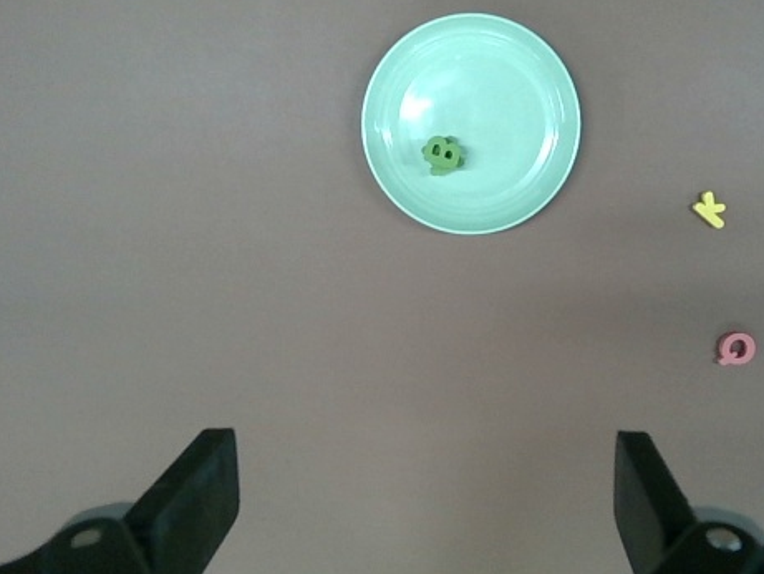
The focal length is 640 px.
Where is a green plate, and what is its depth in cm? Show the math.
Location: (469, 80)
Endpoints: (470, 14), (470, 233)
Size in pixels = 233 - 14 = 219 px
True size ≈ 19.9 cm
Depth = focal length * true size / size in pixels = 640 * 19.9 / 219 = 58.2 cm
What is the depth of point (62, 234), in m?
0.630
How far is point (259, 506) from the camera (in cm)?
66.7
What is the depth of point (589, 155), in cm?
61.4
